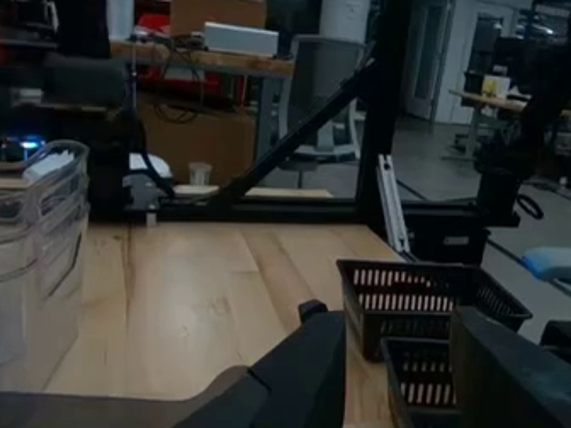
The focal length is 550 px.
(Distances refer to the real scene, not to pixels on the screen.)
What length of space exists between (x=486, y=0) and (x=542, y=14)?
0.48 meters

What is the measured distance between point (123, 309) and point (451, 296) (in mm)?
318

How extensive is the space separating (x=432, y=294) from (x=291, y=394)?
51.2cm

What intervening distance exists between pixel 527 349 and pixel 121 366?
0.40 meters

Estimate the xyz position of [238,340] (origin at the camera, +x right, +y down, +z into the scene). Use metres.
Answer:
(-0.039, 0.109, 0.478)

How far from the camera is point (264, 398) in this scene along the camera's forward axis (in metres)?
0.07

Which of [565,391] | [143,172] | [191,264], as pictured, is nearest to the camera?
[565,391]

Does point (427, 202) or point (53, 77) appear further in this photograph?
point (427, 202)

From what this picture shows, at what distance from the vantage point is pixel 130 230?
0.70 metres

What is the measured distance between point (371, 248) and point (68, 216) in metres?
0.40

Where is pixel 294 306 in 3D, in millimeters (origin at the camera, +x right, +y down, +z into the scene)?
(11, 92, 547)

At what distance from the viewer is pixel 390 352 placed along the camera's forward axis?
405 millimetres

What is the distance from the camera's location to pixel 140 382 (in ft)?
1.35

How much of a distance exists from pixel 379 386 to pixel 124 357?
0.20 m

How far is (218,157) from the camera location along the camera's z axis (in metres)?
2.44

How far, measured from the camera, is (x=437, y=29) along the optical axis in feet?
14.46

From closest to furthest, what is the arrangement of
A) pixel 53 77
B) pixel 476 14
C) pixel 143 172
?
pixel 53 77, pixel 143 172, pixel 476 14

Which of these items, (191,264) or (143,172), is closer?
(191,264)

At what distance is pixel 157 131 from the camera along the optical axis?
2441 millimetres

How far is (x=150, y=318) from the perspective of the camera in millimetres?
503

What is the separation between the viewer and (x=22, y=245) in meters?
0.34

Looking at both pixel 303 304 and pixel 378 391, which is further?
pixel 303 304

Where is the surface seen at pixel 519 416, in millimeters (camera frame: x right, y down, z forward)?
(31, 27, 69)
